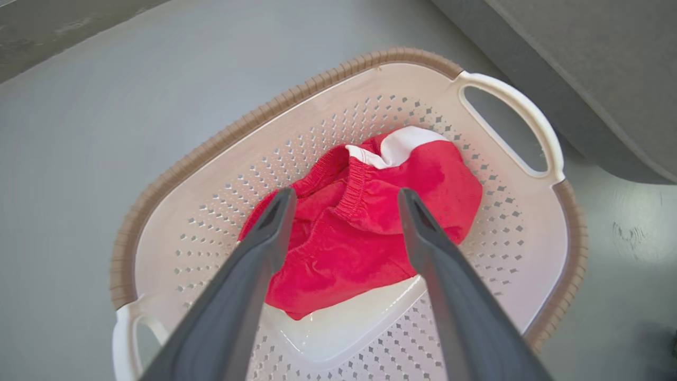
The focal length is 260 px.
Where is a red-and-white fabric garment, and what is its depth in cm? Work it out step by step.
Location: (346, 255)
Edges: (336, 146), (389, 284)
Size in the image = √((389 - 336)² + (284 - 146)²) = 148 px
Actual size ≈ 15.0 cm
Depth = focal length × actual size / size in the image = 260 × 15.0 / 148 = 26.4 cm
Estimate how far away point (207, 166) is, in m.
0.167
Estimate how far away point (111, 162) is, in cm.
29.3
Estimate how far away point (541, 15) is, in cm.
25.2
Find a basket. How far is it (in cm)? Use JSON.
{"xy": [365, 339], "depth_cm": 26.9}
